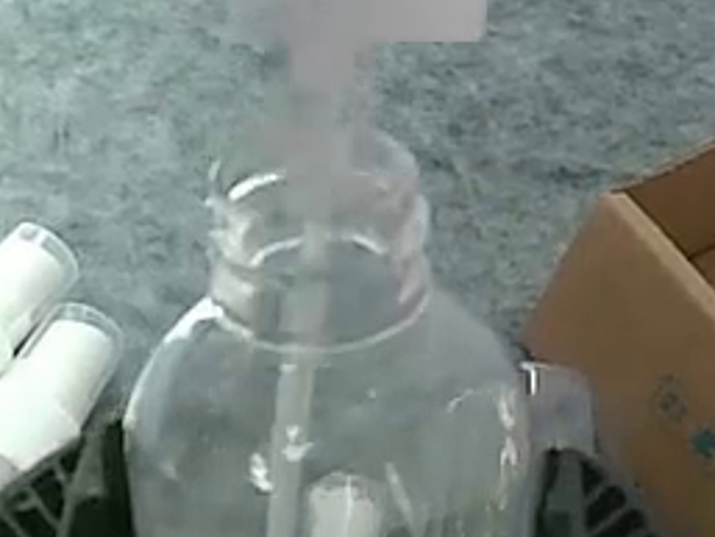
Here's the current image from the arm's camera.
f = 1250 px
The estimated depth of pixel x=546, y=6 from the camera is 343 mm.
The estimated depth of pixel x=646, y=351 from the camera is 246 mm.
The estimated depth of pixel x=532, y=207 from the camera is 299 mm.
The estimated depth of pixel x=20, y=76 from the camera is 287 mm.
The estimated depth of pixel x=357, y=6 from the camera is 95 mm.
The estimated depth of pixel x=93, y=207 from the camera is 271 mm.
